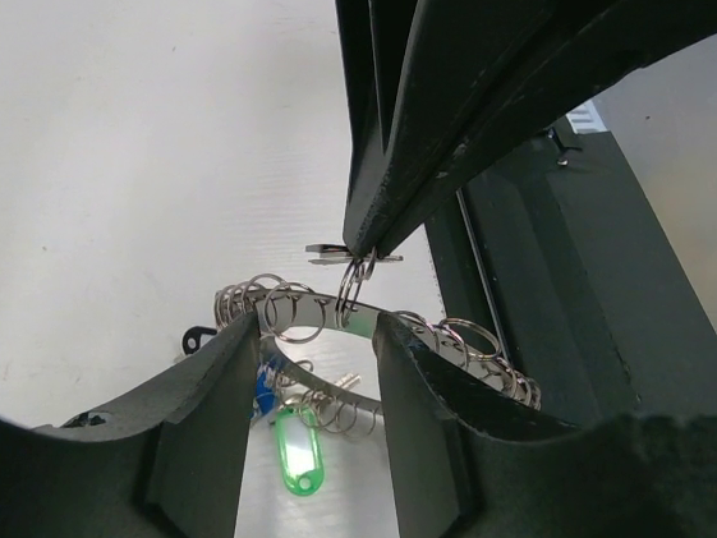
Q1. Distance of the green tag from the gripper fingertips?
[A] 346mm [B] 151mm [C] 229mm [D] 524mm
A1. B

